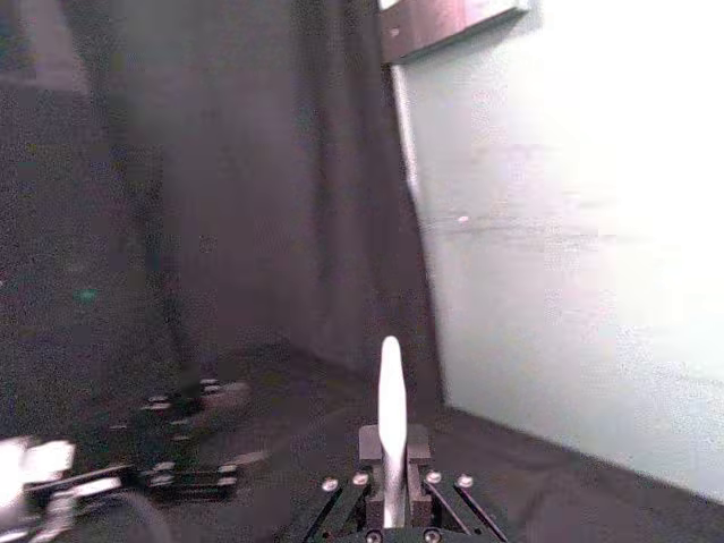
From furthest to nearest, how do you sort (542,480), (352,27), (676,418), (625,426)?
(352,27)
(625,426)
(676,418)
(542,480)

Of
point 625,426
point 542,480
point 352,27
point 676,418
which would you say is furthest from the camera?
point 352,27

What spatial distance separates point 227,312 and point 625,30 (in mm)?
734

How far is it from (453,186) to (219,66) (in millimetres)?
447

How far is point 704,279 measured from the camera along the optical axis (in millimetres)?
559

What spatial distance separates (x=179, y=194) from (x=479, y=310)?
0.567 m

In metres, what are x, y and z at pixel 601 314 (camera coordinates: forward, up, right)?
(0.666, -0.065, 0.359)

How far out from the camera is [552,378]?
754 millimetres

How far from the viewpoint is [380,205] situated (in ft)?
2.793

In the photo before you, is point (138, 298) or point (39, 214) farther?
point (138, 298)

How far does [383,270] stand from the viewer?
0.878 meters

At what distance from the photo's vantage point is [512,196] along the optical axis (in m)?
0.727

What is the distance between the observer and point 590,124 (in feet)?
2.004

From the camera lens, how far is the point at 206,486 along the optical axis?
299 mm

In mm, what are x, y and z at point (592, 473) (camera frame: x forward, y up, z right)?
(382, -175, 199)

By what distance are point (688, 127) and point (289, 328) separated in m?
0.691

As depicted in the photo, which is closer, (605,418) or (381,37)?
(605,418)

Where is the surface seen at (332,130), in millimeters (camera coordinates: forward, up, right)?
(818, 258, -54)

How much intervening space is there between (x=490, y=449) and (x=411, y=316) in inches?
17.96

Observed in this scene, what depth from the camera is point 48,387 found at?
66.9cm

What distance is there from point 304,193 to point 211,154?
0.568 ft

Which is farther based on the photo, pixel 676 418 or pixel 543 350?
pixel 543 350

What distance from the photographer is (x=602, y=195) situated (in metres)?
0.623
